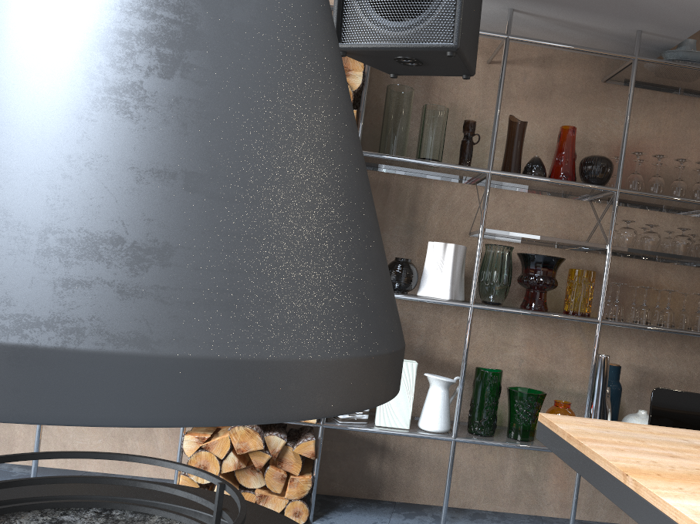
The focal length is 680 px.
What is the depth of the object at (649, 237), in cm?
307.8
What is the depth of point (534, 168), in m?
2.961
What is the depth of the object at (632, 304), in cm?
322.6
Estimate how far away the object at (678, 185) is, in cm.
320.7
